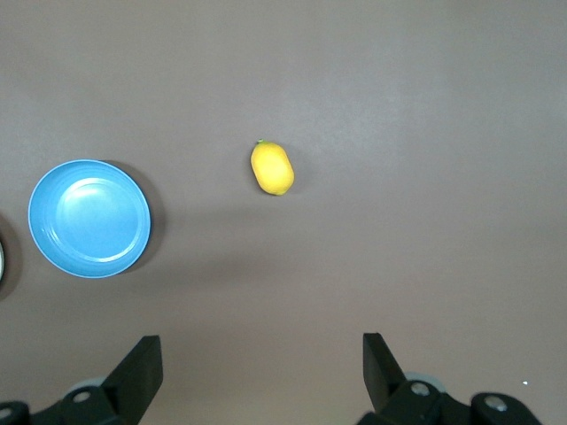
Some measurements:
The gripper's remaining advance to be level with the lemon is 382 millimeters.
From the hand camera's perspective, the lemon is offset from the gripper centerline by 86 millimeters up.
